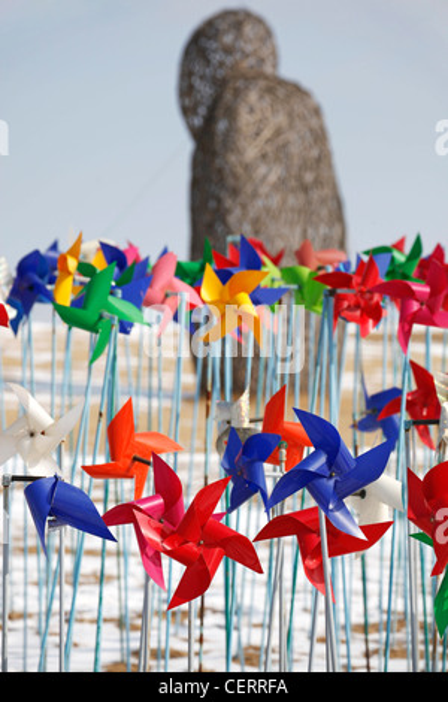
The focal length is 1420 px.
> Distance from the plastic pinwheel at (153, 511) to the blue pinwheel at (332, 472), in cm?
~39.9 centimetres
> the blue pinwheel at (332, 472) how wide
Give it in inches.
~10.4 inches
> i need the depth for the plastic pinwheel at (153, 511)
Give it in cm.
~306.8 centimetres
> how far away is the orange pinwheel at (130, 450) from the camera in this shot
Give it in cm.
~334.4 centimetres
